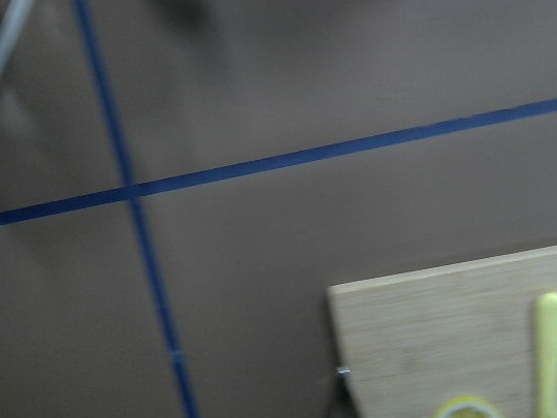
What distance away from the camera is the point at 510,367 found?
368mm

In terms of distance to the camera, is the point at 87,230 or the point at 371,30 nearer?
the point at 371,30

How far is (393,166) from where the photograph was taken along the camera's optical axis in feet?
1.20

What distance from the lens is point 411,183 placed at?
14.50 inches

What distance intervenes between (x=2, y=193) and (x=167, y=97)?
149 mm

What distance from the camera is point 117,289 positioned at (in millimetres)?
384

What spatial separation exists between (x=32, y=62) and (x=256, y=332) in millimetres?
269

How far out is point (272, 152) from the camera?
36.8cm

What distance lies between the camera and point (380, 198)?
370 mm

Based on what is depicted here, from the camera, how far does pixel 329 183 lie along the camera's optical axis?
0.37 metres

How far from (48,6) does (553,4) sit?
0.38 meters

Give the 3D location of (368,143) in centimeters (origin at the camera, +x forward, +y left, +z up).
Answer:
(36.6, -6.9, 5.0)

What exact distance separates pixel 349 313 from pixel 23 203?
265 mm

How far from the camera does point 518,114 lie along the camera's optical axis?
36.0cm

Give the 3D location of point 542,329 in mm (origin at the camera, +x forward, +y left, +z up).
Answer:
(358, -199, -91)

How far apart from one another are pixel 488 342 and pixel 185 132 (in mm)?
283

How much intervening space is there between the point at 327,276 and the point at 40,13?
0.964ft

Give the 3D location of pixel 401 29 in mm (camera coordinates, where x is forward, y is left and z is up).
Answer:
(354, -92, 135)

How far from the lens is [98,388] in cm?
39.4
